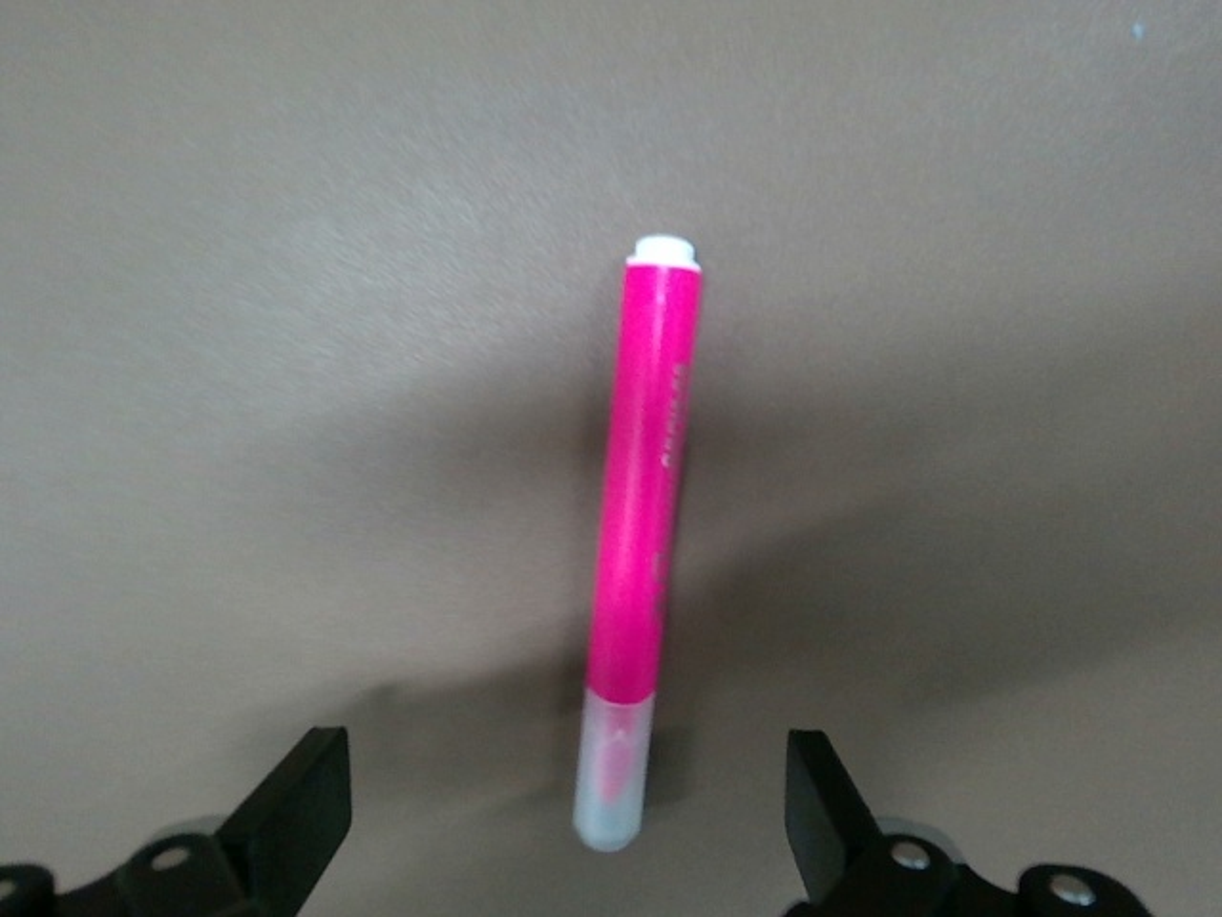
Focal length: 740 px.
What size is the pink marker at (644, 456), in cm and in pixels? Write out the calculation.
Physical size ≈ 13.6 cm
Edges: (605, 851), (667, 237)
Apparent size = sqrt((667 - 605)^2 + (851 - 237)^2) = 617 px
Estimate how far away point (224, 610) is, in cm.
16.2
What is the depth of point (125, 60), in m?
0.142
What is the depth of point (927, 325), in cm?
15.8
